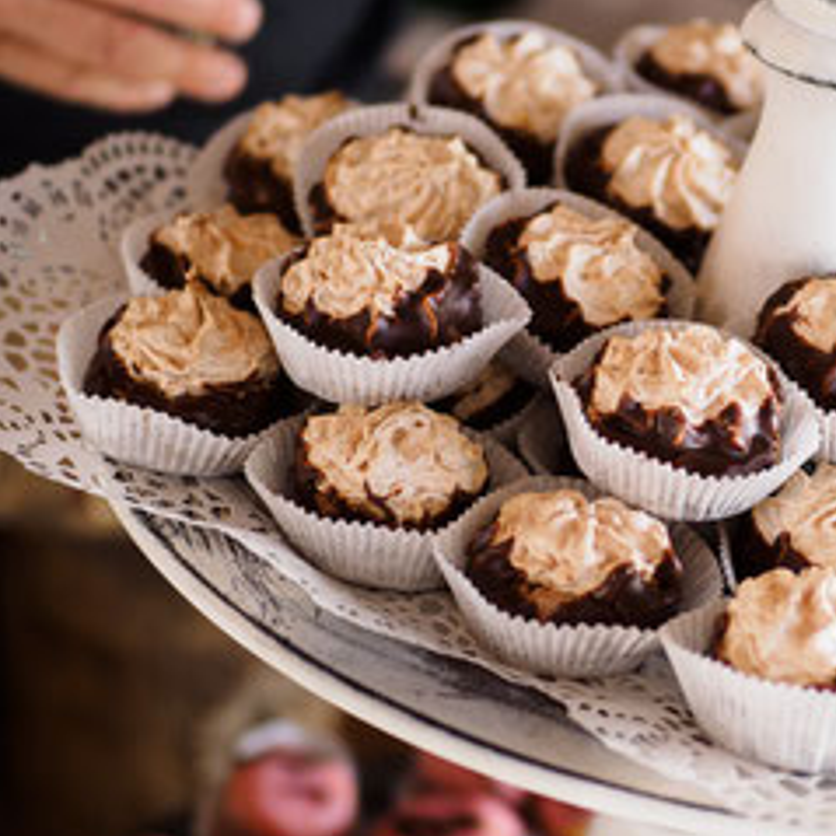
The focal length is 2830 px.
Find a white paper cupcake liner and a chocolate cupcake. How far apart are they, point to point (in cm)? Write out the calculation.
White paper cupcake liner: pixel (799, 708), depth ≈ 48.2 cm
Chocolate cupcake: pixel (575, 561), depth ≈ 50.5 cm
Gap in the image plane ≈ 4.6 cm
Depth gap = 50.5 − 48.2 = 2.3 cm
Total distance = √(gap in the image plane² + depth gap²) = √(4.6² + 2.3²) = 5.1 cm
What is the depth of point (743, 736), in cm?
49.3
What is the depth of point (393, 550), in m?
0.52
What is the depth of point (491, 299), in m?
0.55
